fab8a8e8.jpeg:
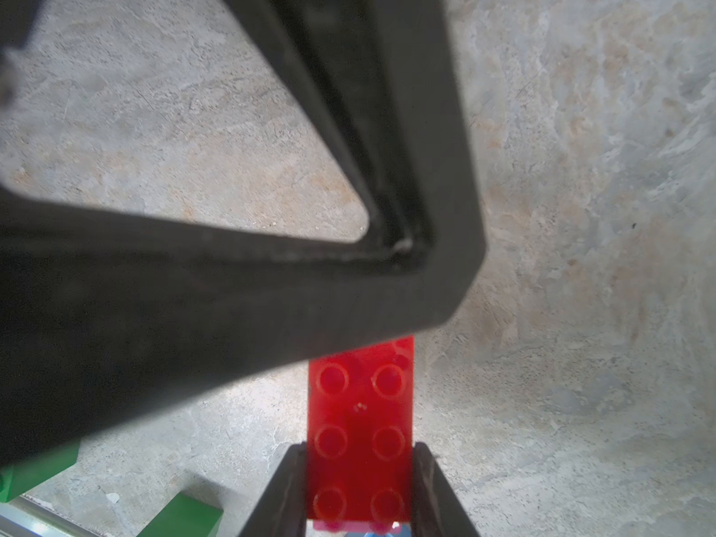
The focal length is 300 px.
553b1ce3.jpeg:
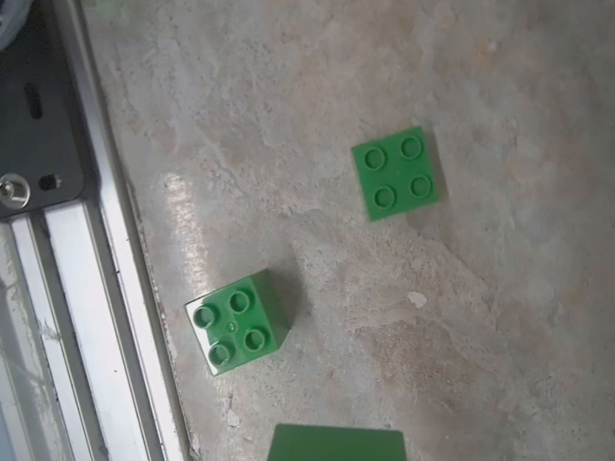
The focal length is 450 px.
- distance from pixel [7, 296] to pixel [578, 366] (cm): 29.4
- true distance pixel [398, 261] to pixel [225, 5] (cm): 14.5
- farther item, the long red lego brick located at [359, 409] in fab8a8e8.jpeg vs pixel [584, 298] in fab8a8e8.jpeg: pixel [584, 298] in fab8a8e8.jpeg
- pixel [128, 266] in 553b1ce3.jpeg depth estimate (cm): 23.8
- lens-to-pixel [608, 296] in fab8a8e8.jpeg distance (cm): 18.5
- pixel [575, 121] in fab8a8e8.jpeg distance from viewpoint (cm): 19.4
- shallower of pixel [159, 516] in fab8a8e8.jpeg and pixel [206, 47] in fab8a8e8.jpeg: pixel [159, 516] in fab8a8e8.jpeg
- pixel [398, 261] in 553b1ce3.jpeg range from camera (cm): 22.6
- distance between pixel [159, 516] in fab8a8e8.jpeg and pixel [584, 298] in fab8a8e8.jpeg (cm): 27.9
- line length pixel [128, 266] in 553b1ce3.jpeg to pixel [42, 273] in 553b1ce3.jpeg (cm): 4.6
